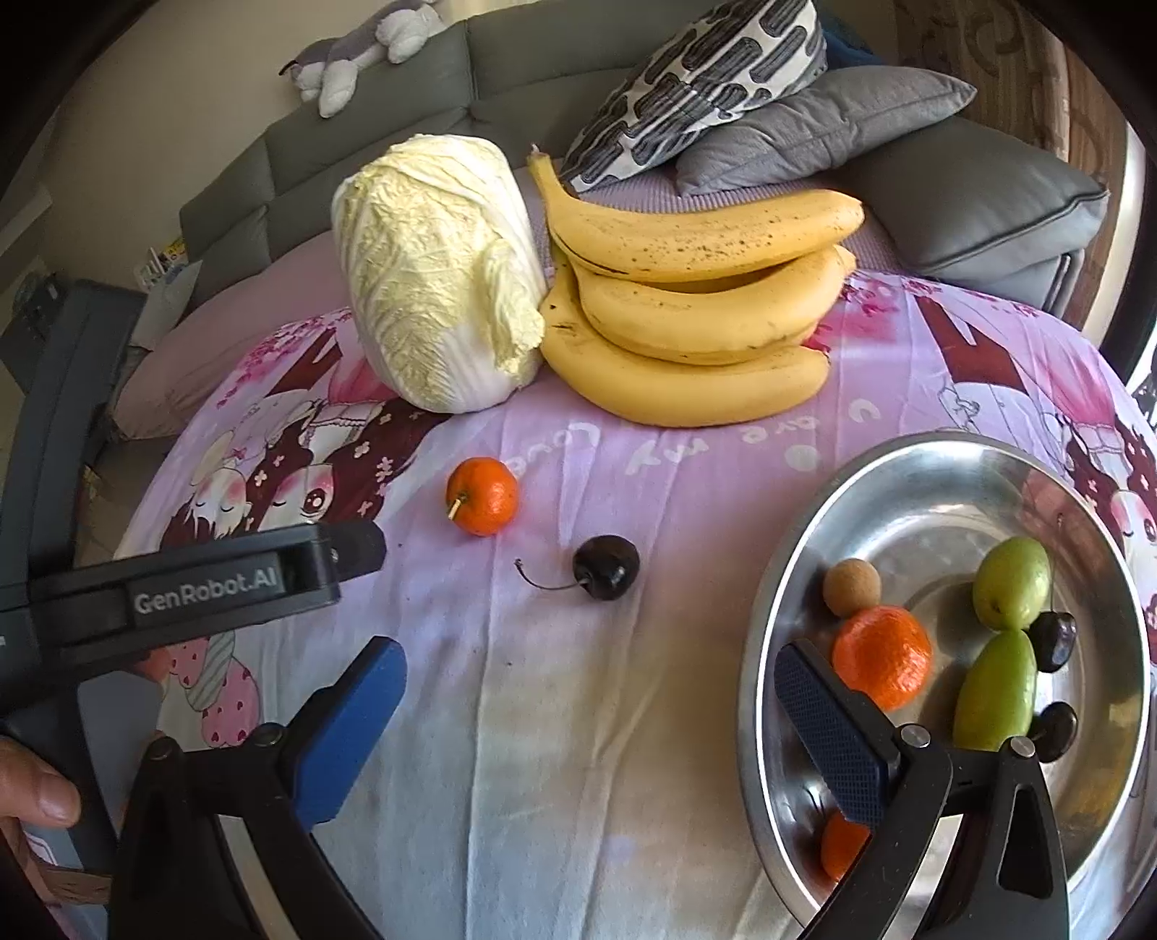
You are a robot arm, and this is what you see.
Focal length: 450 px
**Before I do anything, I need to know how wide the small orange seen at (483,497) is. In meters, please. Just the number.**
0.036

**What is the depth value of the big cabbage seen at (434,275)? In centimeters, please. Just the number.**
17.1

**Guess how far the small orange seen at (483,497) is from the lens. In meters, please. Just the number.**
0.202

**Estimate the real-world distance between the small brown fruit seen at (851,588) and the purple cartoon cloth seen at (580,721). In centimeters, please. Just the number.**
11.9

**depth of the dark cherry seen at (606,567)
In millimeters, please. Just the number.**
181

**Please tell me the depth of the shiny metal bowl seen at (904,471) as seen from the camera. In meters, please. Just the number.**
0.165

